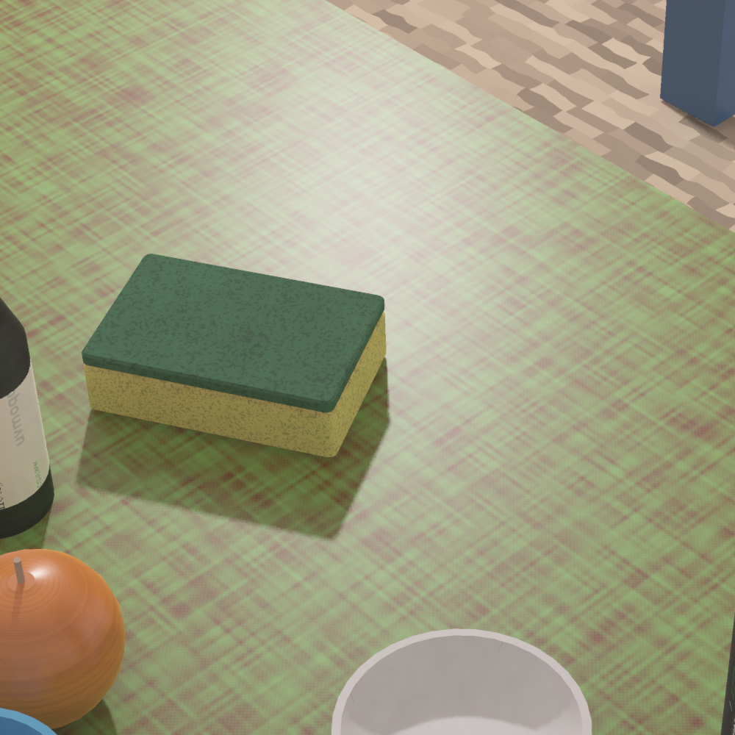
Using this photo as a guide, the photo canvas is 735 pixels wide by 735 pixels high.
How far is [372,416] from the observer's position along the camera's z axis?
84.4cm

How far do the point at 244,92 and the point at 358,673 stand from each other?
38.3cm

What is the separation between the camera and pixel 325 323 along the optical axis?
2.758 feet

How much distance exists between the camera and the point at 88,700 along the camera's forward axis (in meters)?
0.710

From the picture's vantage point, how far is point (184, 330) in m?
0.840

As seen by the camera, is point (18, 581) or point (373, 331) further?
point (373, 331)

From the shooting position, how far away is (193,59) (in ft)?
3.417

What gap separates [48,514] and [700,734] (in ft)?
0.847

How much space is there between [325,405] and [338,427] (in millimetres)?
17

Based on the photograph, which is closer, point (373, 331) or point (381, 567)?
point (381, 567)

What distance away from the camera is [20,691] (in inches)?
27.38

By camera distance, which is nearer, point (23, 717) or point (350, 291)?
point (23, 717)

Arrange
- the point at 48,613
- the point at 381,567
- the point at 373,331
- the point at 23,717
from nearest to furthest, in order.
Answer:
the point at 23,717
the point at 48,613
the point at 381,567
the point at 373,331

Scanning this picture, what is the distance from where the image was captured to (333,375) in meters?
0.817

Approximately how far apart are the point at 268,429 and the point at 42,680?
0.542ft

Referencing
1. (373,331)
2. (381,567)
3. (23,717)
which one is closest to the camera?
(23,717)

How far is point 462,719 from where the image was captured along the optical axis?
722 mm

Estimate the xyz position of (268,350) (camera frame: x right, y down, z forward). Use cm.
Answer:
(-3.8, -0.7, 82.9)

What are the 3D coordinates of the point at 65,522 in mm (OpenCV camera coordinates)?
(-114, 58, 805)

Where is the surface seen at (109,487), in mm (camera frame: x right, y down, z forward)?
(-98, 46, 818)

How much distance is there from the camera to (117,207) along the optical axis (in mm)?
953

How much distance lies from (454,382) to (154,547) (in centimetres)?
14.4

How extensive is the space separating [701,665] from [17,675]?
0.767 feet
